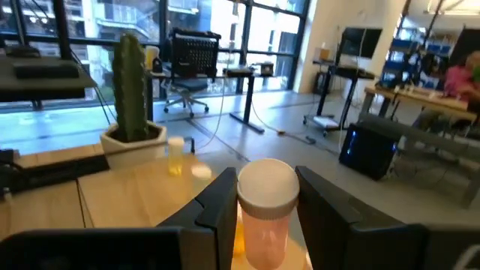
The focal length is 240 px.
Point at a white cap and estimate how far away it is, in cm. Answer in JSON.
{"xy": [268, 187], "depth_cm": 9.5}
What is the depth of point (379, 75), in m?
3.531
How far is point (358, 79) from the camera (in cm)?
314.5
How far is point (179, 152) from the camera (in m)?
0.403
